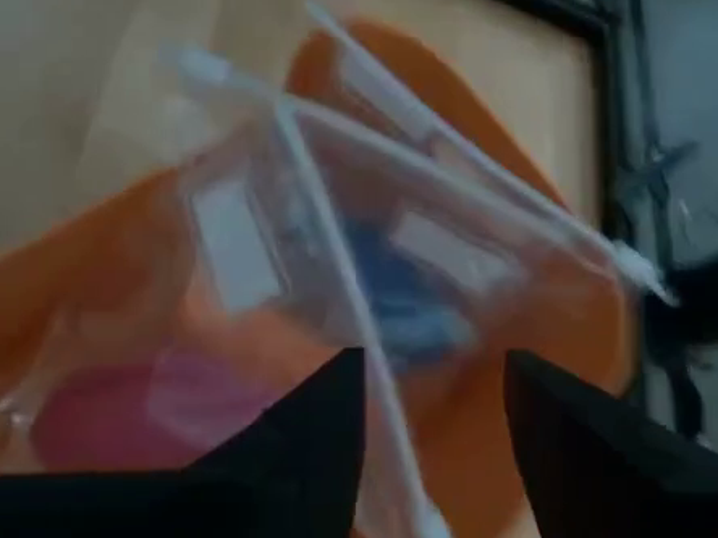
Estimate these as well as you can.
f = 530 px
Less than 30 cm from the camera: is that where the spot at (636,29) is? Return a boolean.
False
Depth of the spot at (625,91) from the viewer, in centimeters?
42.6 cm.
How far does the spot at (422,136) sit from the spot at (663,170), in centimeters?
28.2 cm.
How far into the scene is the spot at (422,136), counting from the camera, in centimeters?
20.4 cm.
Which is nearer to the camera, would you say: the spot at (573,157) or the spot at (303,399)?
The spot at (303,399).
Quick one: the spot at (490,118) nearer the lens than the spot at (663,170)? Return a boolean.
True
Straight-line distance, the spot at (490,118) to the spot at (636,29), in centimeters?
34.4 cm.
